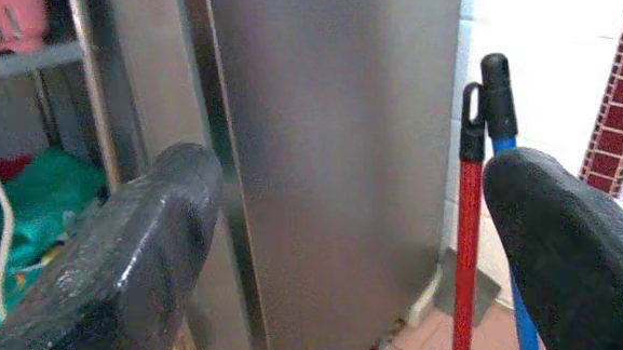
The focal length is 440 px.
Width-wise, the black grip at x=499, y=110 comes in at 0.9 in.
Relative to the camera, the black grip at x=499, y=110 sits at a depth of 14.9 in.
The estimated length of the black grip at x=499, y=110 is 2.9 in.
